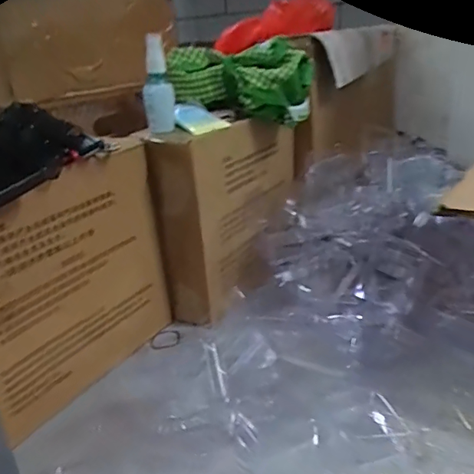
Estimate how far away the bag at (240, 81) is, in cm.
69.6
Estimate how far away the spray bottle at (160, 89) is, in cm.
61.2
